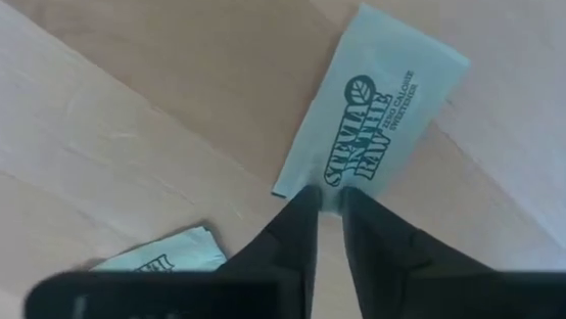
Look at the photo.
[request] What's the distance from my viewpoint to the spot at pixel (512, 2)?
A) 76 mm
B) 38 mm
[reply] A) 76 mm
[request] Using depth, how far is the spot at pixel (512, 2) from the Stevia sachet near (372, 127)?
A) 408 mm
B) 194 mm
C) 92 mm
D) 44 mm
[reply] D) 44 mm
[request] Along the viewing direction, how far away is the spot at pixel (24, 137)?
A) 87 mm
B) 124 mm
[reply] A) 87 mm
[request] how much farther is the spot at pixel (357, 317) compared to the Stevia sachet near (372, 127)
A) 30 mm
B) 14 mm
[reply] A) 30 mm
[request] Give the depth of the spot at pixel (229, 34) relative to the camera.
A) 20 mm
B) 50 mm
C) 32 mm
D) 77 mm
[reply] D) 77 mm
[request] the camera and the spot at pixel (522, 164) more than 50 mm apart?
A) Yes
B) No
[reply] A) Yes
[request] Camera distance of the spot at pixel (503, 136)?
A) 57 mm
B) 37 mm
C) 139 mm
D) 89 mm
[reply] D) 89 mm
